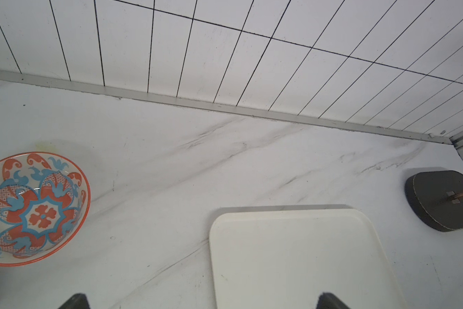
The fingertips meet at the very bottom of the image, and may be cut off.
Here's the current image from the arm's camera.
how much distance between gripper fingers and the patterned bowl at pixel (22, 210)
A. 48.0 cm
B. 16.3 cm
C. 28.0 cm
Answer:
C
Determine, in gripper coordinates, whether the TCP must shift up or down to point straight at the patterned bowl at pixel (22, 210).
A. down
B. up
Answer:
A
